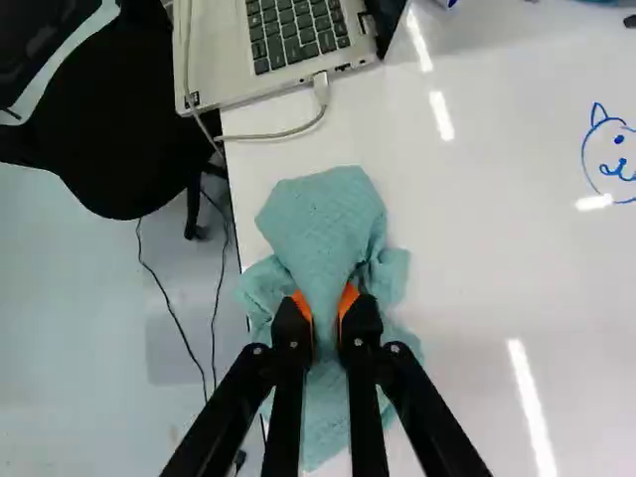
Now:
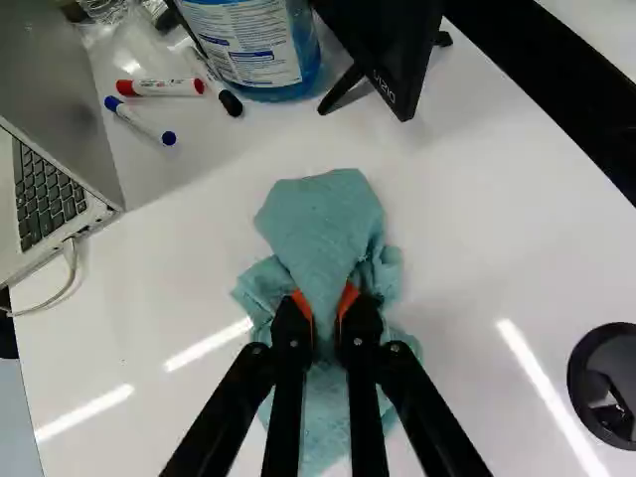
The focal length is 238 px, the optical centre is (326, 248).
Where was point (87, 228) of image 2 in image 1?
[345, 67]
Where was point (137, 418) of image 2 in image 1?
hidden
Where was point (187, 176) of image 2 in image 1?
[466, 44]
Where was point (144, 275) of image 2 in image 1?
[405, 133]
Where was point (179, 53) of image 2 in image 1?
out of view
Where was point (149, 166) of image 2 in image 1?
[419, 23]
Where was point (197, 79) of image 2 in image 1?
out of view
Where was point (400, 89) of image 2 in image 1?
out of view
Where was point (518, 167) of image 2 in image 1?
out of view
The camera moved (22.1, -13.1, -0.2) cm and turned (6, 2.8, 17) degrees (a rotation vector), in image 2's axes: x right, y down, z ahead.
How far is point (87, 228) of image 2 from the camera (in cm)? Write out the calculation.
Match in image 1: (345, 67)
Lens distortion: small
With the camera's turn undone = (345, 67) rotated by (-6, -2.8, -17) degrees = (286, 107)
Parallax in x = 286 - 87 = 199 px
Pixels from centre = 286 - 326 = -40 px
Depth = (focal length * move right - pixels from centre * move ahead) / parallax = (238 * 22.1 - (-40) * (-0.2)) / 199 = (5259.8 - 8) / 199 = 5251.8 / 199 = 26.4 cm
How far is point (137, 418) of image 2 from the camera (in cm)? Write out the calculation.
Match in image 1: hidden, so can't triangulate
Estimated depth: about 21.5 cm
